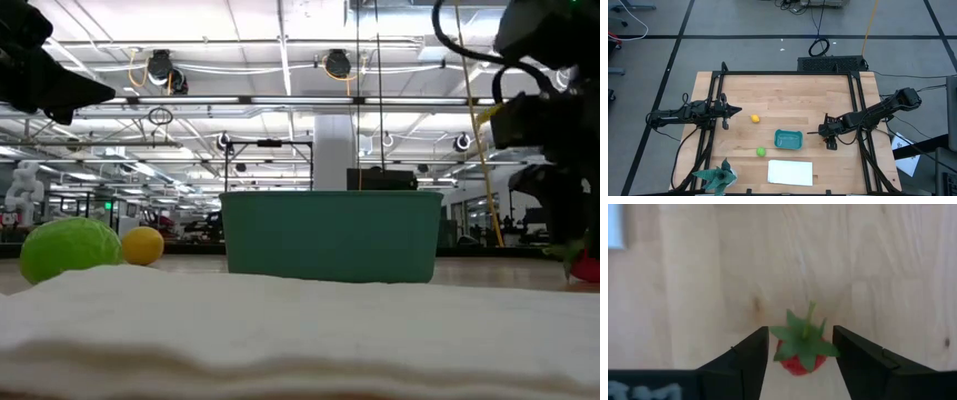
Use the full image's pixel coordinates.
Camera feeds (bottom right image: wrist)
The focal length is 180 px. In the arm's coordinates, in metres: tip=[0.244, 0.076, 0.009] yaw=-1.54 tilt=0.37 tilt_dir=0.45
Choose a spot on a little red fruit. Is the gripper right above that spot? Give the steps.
Little red fruit: pixel (800, 352)
Spot straight below the gripper: (800, 332)
Offset right in the picture: about 0.001 m
Offset up in the picture: about -0.010 m
Picture right, in the arm's axes = (cos(yaw), sin(yaw)) = (cos(-1.54), sin(-1.54)) = (0.031, -1.000)
Picture up, in the arm's axes = (-sin(yaw), cos(yaw)) = (1.000, 0.031)
Move = offset right * picture right + offset up * picture up = 0.001 * (0.031, -1.000) + (-0.010) * (1.000, 0.031) = (-0.010, -0.001) m
Target = tip + move = (0.244, 0.076) + (-0.010, -0.001) = (0.234, 0.075) m
Distance to move = sqrt((-0.010)^2 + (-0.001)^2) = 0.010 m
Lined up (within 0.02 m)? 0.010 < 0.02, so yes
